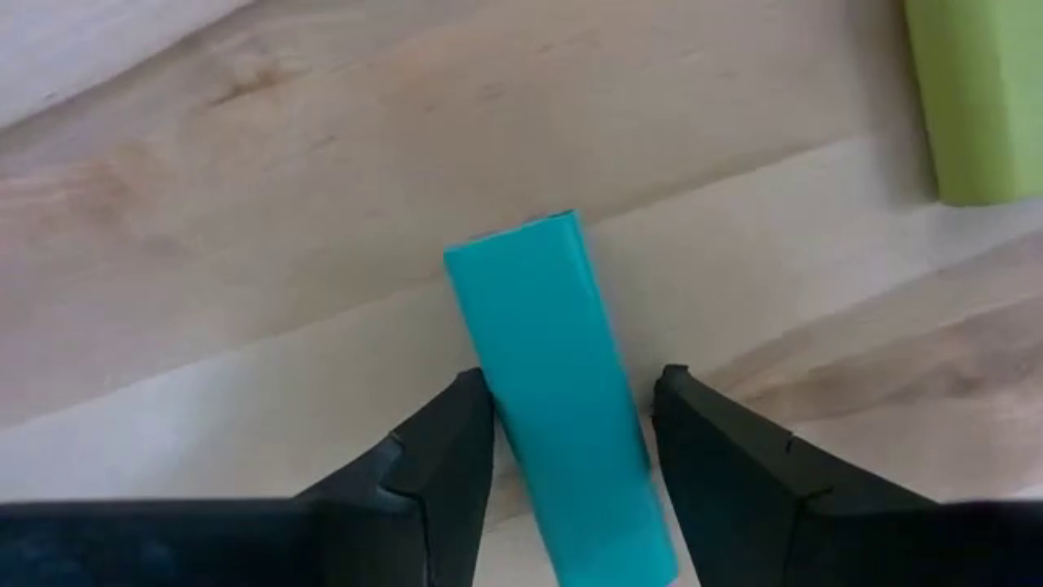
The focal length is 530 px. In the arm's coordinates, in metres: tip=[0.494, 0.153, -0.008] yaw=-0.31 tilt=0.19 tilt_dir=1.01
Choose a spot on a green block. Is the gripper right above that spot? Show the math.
Green block: pixel (978, 90)
Spot straight below the gripper: (575, 390)
Gap right in the picture ≈ 0.064 m
Gap up in the picture ≈ 0.056 m
Picture right, in the arm's axes = (cos(yaw), sin(yaw)) = (cos(-0.31), sin(-0.31)) = (0.952, -0.305)
Picture up, in the arm's axes = (-sin(yaw), cos(yaw)) = (0.305, 0.952)
Move = gap right × picture right + gap up × picture up = 0.064 × (0.952, -0.305) + 0.056 × (0.305, 0.952) = (0.078, 0.034) m
Goal = tip + move = (0.494, 0.153) + (0.078, 0.034) = (0.572, 0.187) m
Length of the move = √(0.078² + 0.034²) = 0.085 m
Lined up (within 0.02 m)? 0.085 ≥ 0.02, so no
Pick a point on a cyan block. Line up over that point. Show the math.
Cyan block: pixel (563, 408)
Spot straight below the gripper: (575, 390)
Gap right in the picture ≈ -0.005 m
Gap up in the picture ≈ 0.002 m
Picture right, in the arm's axes = (cos(yaw), sin(yaw)) = (cos(-0.31), sin(-0.31)) = (0.952, -0.305)
Picture up, in the arm's axes = (-sin(yaw), cos(yaw)) = (0.305, 0.952)
Move = gap right × picture right + gap up × picture up = -0.005 × (0.952, -0.305) + 0.002 × (0.305, 0.952) = (-0.004, 0.003) m
Goal = tip + move = (0.494, 0.153) + (-0.004, 0.003) = (0.490, 0.156) m
Length of the move = √((-0.004)² + 0.003²) = 0.005 m
Lined up to begin with (within 0.02 m)? 0.005 < 0.02, so yes
